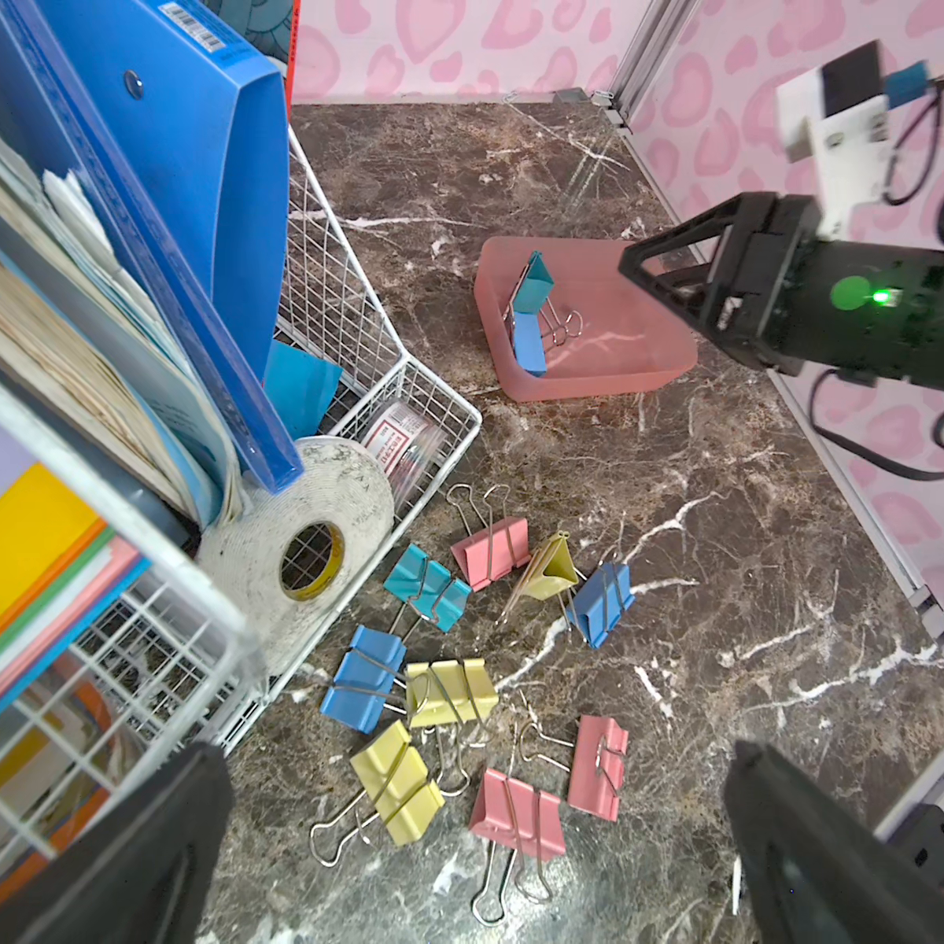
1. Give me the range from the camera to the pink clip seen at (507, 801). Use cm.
Looks like 30.8 cm.
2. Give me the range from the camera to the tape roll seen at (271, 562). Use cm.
Looks like 25.7 cm.
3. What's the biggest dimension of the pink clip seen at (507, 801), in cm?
Best guess, 5.4 cm.
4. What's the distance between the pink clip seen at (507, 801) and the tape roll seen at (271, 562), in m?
About 0.189 m apart.
